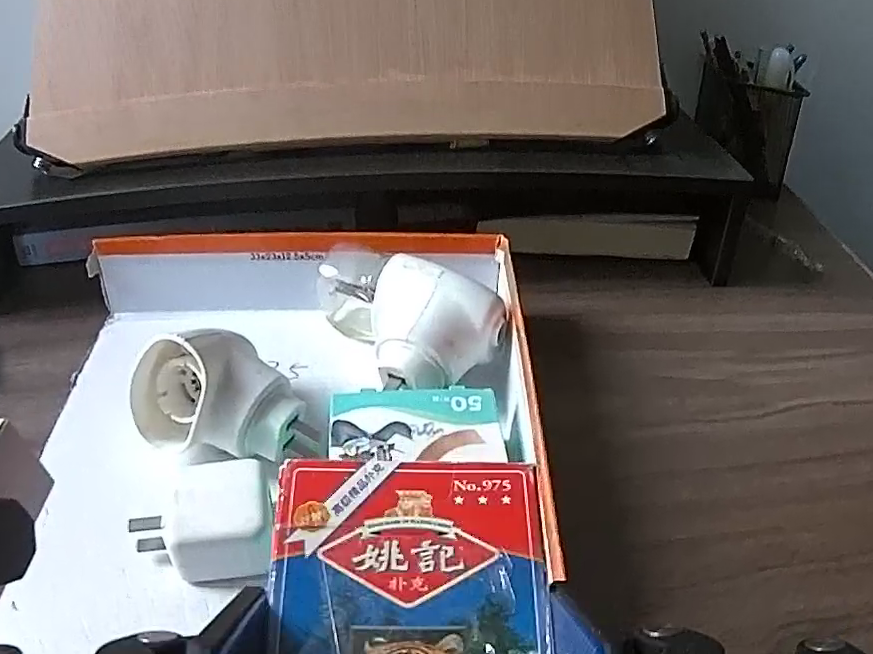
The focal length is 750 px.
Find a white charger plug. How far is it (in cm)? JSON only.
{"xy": [220, 532], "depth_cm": 26.0}
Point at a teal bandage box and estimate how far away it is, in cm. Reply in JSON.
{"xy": [430, 422], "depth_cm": 29.5}
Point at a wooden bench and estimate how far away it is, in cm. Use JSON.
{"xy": [800, 442], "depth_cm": 33.3}
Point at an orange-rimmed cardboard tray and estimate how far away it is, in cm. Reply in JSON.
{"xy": [525, 362], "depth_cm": 29.8}
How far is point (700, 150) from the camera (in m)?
0.407
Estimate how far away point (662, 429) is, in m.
0.340
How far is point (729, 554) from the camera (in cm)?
28.7
